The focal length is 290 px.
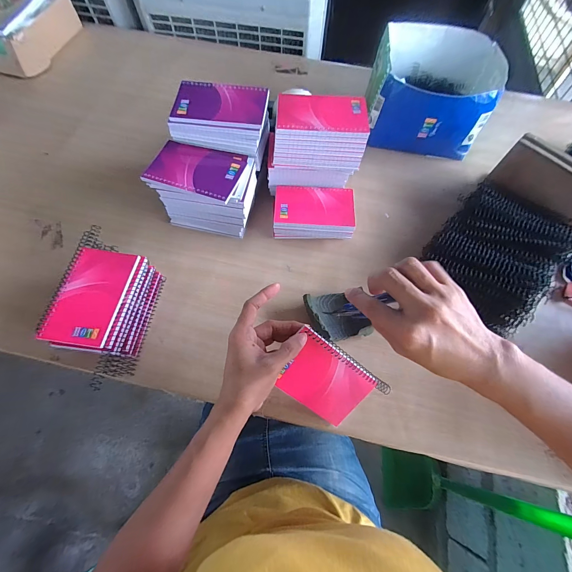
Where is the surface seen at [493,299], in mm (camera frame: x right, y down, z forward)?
(300, 19, 414)

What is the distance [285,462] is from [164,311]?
0.33 m

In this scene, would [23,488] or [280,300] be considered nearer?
[280,300]

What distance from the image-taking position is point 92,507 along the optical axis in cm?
110.8

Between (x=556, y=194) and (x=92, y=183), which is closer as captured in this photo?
(x=556, y=194)

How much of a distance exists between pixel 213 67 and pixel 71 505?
5.257 feet

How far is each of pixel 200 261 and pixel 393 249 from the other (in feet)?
1.09

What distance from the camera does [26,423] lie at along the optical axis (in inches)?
48.85

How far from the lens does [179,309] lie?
441 mm

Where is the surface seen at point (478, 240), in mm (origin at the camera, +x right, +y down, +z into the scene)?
(298, -71, 441)

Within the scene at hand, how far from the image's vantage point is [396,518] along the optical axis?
1069mm

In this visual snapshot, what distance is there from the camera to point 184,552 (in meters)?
0.28

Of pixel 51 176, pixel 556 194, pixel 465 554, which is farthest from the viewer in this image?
pixel 465 554

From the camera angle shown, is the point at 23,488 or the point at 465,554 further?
the point at 23,488

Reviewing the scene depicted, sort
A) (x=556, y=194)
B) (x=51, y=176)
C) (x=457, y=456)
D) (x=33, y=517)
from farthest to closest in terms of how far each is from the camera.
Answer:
(x=33, y=517) → (x=51, y=176) → (x=556, y=194) → (x=457, y=456)

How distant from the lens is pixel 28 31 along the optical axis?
662 millimetres

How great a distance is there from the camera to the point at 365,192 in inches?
22.26

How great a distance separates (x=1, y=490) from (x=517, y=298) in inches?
71.19

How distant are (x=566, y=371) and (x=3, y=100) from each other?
4.110 feet

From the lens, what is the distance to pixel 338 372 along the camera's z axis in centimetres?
35.2

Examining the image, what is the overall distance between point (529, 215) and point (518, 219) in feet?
0.09

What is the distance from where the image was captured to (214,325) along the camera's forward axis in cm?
43.9

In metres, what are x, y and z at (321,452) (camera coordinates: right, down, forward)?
(0.065, 0.301, 0.517)
